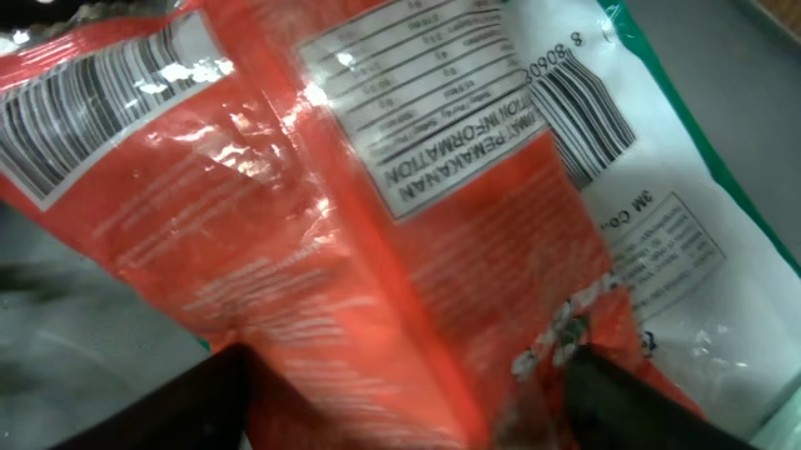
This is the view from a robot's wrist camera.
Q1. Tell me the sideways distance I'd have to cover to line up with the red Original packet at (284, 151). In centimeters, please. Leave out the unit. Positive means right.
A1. -1.9

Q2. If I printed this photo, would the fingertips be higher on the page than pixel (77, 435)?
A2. yes

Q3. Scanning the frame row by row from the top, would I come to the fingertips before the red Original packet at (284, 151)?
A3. no

